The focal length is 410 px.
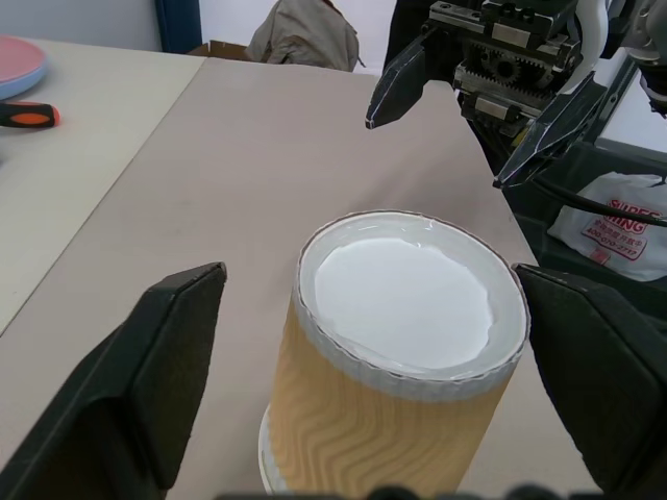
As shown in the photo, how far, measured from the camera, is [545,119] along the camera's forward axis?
164 millimetres

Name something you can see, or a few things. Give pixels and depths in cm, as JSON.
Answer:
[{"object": "top cup", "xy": [401, 359], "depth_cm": 8.2}]

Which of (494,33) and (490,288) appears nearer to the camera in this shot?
(490,288)

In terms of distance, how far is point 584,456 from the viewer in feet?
0.237

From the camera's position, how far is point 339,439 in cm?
9.1

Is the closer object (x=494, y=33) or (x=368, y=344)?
(x=368, y=344)

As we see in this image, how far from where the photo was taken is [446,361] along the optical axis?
83mm

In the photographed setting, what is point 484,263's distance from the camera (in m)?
0.105

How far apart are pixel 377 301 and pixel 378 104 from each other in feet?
0.426

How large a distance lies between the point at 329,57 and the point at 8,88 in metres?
0.656

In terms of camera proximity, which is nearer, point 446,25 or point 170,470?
point 170,470

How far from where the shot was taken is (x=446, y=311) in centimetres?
9.3

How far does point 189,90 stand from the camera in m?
0.569

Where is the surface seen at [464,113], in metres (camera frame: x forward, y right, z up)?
(0.239, 0.075, 0.081)

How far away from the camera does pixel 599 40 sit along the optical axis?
0.625ft

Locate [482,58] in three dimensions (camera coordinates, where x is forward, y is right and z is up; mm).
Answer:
(212, 76, 100)

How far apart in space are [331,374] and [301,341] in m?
0.011

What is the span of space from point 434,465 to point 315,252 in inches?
2.31
